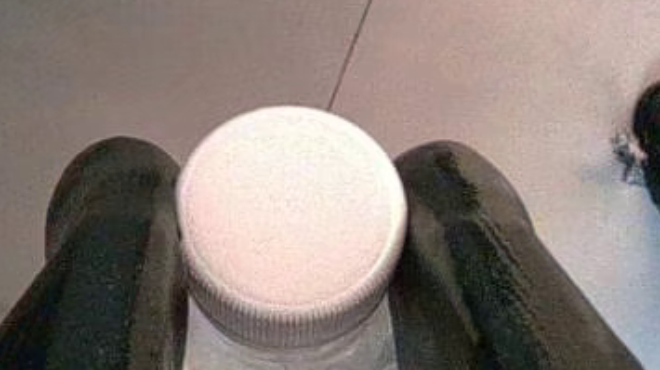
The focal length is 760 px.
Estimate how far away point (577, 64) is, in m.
0.608
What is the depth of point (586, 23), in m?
0.606
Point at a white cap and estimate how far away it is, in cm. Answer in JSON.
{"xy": [289, 194], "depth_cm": 8.5}
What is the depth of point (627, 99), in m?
0.604
